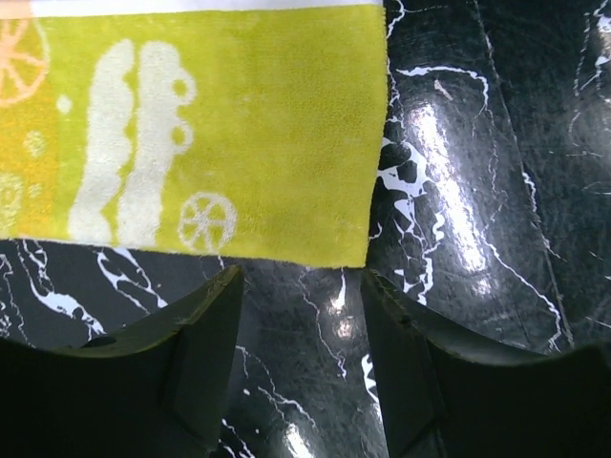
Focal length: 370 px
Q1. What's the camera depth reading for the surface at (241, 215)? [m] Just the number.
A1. 0.178

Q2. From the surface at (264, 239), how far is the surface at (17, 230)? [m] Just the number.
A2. 0.135

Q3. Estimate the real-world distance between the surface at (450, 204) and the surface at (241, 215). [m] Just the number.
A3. 0.099

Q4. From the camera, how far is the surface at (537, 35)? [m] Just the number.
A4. 0.150

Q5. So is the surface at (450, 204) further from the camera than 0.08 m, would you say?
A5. yes

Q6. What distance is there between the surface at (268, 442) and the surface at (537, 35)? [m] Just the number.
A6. 0.259

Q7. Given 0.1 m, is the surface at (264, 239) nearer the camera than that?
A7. no

